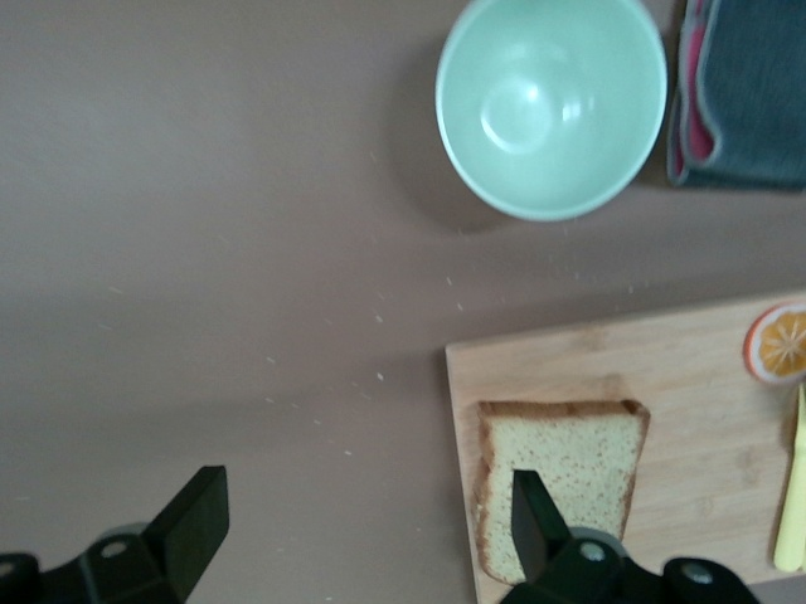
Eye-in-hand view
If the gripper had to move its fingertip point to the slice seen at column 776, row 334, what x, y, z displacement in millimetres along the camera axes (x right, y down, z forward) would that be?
(263, -39, 164)
